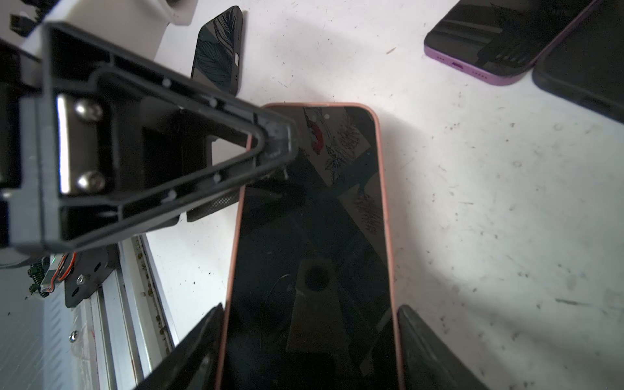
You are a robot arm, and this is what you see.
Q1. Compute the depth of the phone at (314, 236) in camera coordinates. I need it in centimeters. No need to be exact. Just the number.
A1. 10

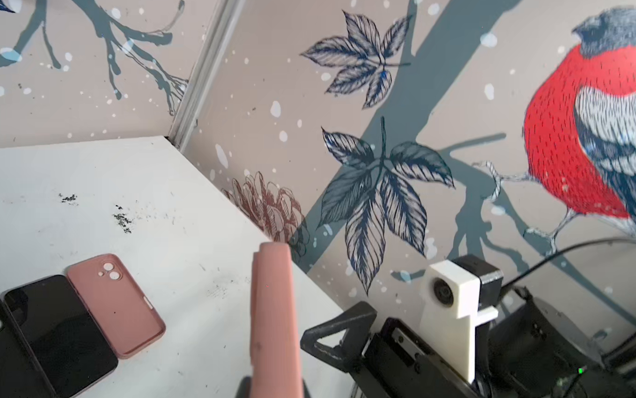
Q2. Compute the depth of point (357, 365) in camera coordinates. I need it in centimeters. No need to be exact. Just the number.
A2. 30

